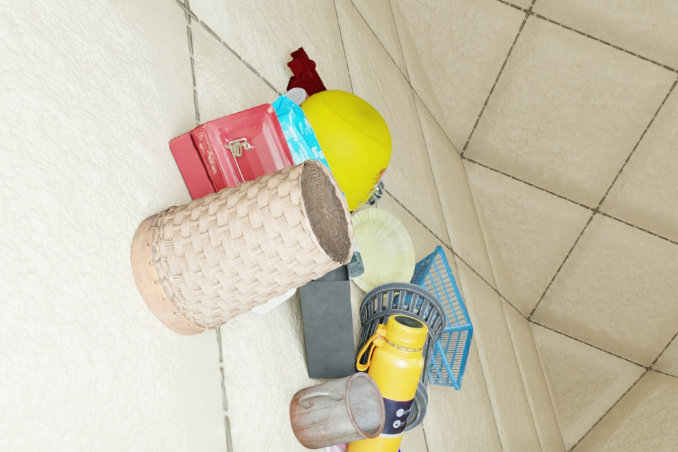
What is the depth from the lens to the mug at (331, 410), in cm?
86.6
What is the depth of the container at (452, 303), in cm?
153.3
